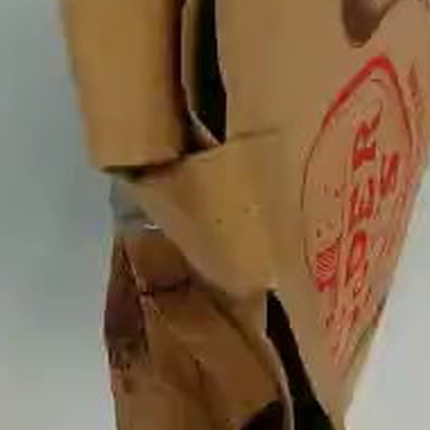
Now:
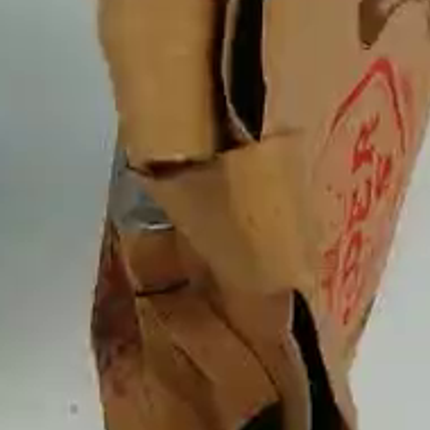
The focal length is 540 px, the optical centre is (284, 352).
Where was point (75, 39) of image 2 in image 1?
out of view
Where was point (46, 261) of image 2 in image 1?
out of view
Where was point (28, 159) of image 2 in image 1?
out of view
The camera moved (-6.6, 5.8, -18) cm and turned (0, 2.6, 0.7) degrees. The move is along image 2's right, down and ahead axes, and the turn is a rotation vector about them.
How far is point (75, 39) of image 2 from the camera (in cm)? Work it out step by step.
Match in image 1: out of view, so can't triangulate
Estimated depth ≈ 57.2 cm
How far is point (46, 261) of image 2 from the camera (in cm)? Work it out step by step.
Match in image 1: out of view, so can't triangulate
Estimated depth ≈ 63.9 cm
